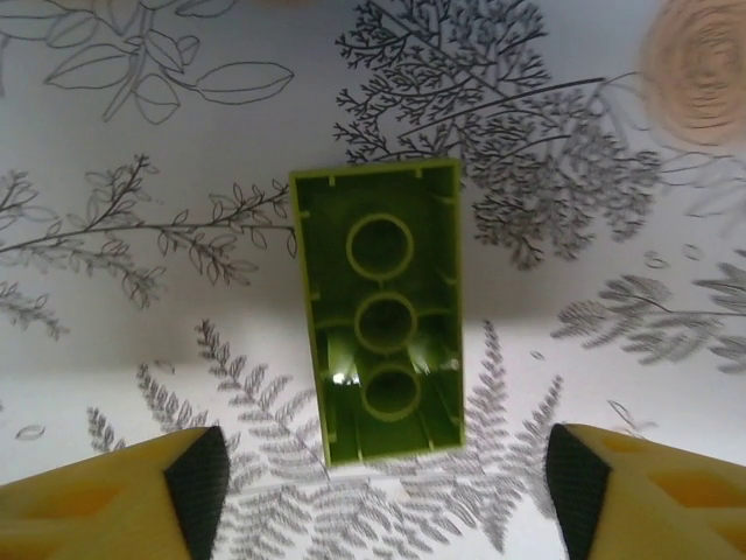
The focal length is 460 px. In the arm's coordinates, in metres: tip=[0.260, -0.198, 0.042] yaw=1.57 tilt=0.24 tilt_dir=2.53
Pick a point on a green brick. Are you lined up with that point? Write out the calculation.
Green brick: pixel (377, 226)
Going straight down, the gripper lands at: (381, 429)
Error right in the picture ~ 0.001 m
Error up in the picture ~ 0.043 m
Picture right, in the arm's axes = (cos(yaw), sin(yaw)) = (cos(1.57), sin(1.57)) = (0.001, 1.000)
Picture up, in the arm's axes = (-sin(yaw), cos(yaw)) = (-1.000, 0.001)
Move = error right * picture right + error up * picture up = 0.001 * (0.001, 1.000) + 0.043 * (-1.000, 0.001) = (-0.043, 0.001) m
Goal = tip + move = (0.260, -0.198) + (-0.043, 0.001) = (0.217, -0.197) m
Length of the move = sqrt((-0.043)**2 + 0.001**2) = 0.043 m
Lined up (within 0.02 m)? 0.043 >= 0.02, so no
